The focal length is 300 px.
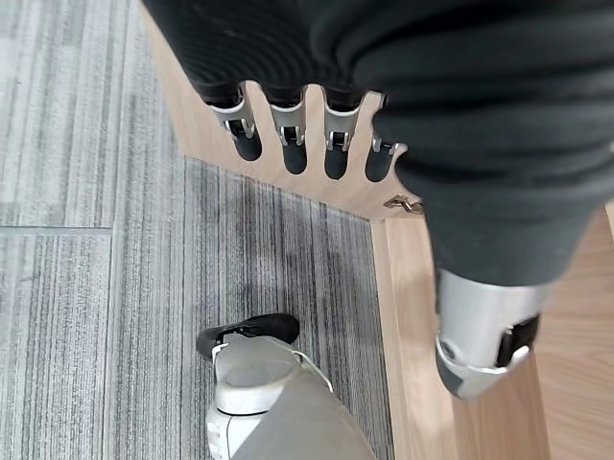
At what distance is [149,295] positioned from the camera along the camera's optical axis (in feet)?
1.754

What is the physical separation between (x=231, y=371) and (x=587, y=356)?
2.142 feet

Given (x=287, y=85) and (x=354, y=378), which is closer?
(x=287, y=85)

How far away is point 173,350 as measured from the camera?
1.734 ft

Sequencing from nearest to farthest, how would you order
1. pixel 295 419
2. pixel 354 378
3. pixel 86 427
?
pixel 295 419 → pixel 86 427 → pixel 354 378

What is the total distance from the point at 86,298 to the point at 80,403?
0.543 ft

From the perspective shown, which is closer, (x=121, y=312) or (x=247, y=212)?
(x=121, y=312)

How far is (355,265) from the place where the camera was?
2.139 ft

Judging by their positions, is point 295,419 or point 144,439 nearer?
point 295,419

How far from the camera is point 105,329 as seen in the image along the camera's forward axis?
507mm

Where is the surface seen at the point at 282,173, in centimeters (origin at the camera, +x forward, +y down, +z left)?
(55.2, -13.1, 5.6)

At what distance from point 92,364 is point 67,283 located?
0.141 metres

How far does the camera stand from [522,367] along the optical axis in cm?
63.2

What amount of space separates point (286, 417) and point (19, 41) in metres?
0.817

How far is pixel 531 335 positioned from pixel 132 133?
2.249 feet

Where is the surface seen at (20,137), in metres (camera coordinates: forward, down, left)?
(0.530, -0.189, 0.512)

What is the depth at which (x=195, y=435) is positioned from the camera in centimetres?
51.3

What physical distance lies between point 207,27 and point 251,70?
14 mm

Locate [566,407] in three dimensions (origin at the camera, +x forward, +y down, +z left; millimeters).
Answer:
(587, 317, -493)

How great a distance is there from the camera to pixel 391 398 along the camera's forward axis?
0.606 m

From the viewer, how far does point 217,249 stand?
1.903 ft

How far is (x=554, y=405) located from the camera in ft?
1.988

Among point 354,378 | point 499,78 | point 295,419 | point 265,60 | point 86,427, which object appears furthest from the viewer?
point 354,378
